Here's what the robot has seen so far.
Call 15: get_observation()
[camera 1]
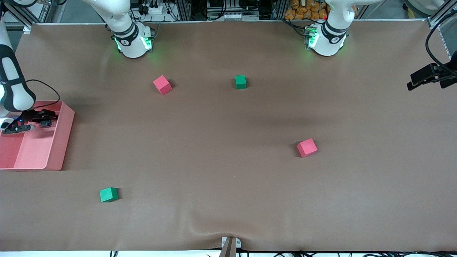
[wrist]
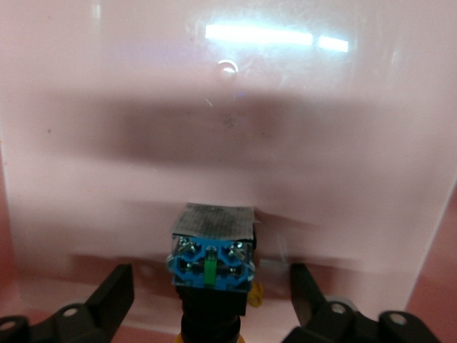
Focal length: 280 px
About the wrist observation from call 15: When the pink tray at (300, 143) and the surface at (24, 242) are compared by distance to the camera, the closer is the pink tray at (300, 143).
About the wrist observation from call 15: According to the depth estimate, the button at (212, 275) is 0.12 m from the camera.
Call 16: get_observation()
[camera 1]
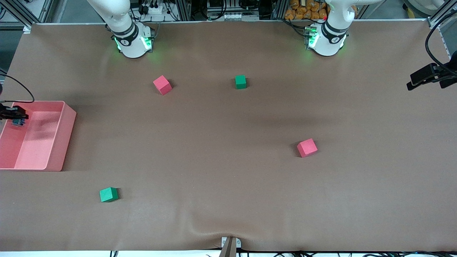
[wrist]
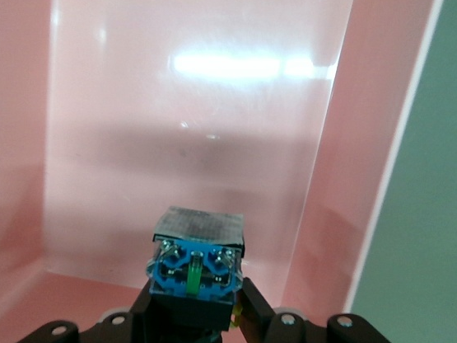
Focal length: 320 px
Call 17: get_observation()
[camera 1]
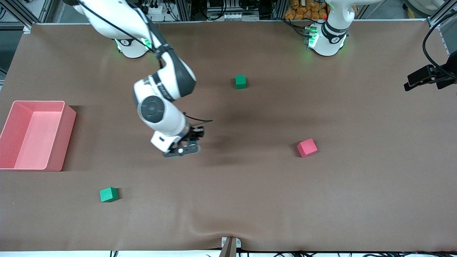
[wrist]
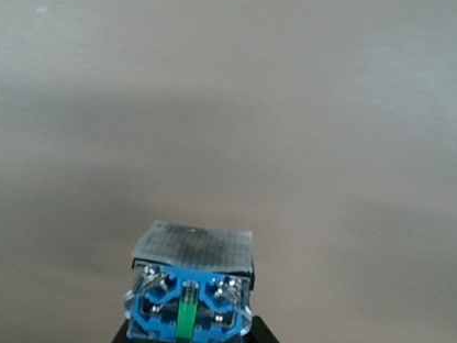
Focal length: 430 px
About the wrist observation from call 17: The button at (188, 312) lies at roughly 0.12 m from the camera.
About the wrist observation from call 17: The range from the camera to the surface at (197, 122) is 0.30 m.
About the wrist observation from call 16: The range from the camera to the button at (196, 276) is 0.12 m.
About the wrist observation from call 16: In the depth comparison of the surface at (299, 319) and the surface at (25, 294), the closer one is the surface at (299, 319).
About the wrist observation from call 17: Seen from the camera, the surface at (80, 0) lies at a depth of 0.29 m.
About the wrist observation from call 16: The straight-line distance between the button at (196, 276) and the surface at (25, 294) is 0.21 m.
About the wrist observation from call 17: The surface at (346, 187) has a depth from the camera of 0.29 m.
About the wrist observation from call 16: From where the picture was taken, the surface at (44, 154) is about 0.25 m away.
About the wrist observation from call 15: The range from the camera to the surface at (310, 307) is 0.11 m.
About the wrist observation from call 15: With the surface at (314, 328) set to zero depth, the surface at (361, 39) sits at 0.02 m.
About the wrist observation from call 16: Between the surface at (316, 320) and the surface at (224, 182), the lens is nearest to the surface at (316, 320).
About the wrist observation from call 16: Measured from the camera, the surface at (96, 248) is 0.28 m away.
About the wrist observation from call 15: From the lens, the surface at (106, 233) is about 0.15 m away.
